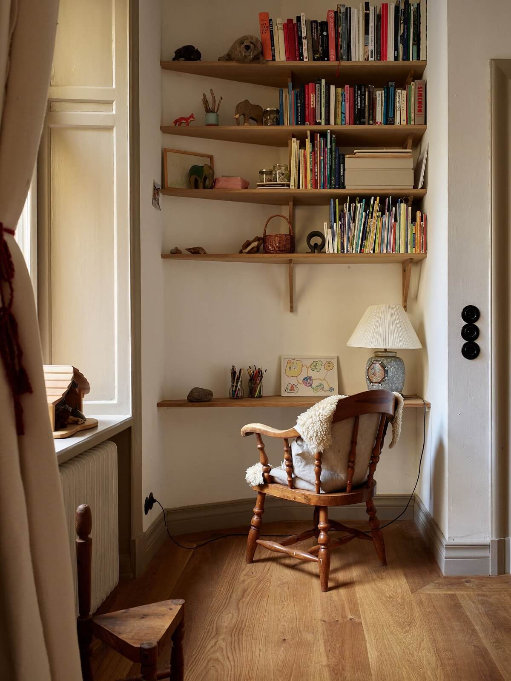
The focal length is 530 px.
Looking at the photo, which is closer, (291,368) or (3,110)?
(3,110)

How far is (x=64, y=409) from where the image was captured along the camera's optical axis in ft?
6.63

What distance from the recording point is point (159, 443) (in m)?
2.96

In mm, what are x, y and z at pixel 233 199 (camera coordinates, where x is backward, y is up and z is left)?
(-3139, 831, 132)

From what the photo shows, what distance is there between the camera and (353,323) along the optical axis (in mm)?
3260

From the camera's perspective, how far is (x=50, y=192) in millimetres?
2373

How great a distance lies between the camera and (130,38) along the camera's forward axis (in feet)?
7.96

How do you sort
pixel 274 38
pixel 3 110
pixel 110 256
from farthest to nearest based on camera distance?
1. pixel 274 38
2. pixel 110 256
3. pixel 3 110

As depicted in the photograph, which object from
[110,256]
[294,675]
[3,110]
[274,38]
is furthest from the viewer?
[274,38]

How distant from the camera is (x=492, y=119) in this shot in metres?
2.51

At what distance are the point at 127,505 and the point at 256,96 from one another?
2.44 metres

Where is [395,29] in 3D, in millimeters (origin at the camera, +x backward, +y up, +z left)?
(-2973, 1740, -785)

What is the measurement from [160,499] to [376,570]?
3.96ft

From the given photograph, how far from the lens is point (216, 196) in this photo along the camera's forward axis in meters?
3.04

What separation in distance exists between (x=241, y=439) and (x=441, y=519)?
1.20m

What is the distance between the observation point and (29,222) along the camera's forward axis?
7.55 ft

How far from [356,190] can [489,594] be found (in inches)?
82.5

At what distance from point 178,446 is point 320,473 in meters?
1.02

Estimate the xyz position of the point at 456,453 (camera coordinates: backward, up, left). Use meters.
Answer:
(-2.54, -0.54, -0.96)

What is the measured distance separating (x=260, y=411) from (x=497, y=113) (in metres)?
2.00

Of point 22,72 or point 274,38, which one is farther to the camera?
point 274,38

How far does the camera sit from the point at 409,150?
9.88 feet

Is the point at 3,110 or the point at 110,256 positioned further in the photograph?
the point at 110,256
